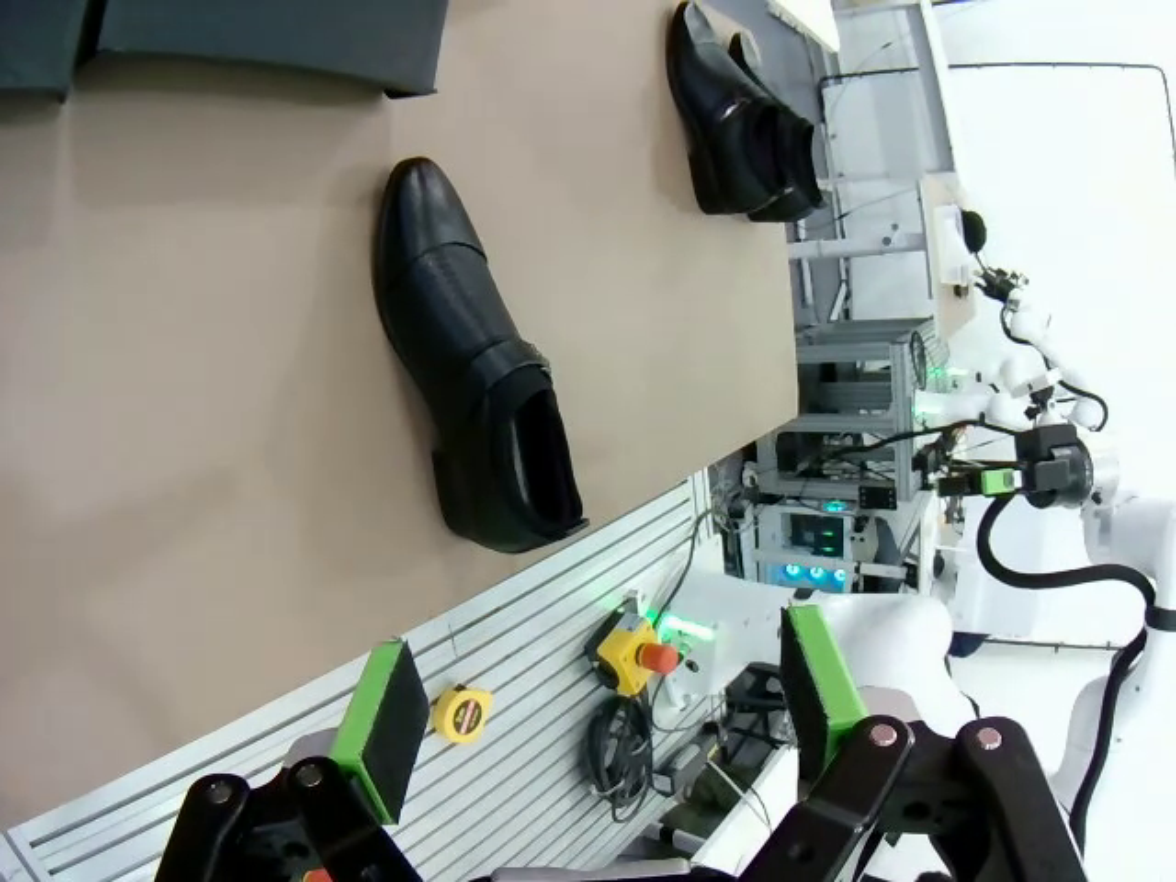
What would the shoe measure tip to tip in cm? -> 26.7 centimetres
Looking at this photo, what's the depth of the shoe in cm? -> 39.7 centimetres
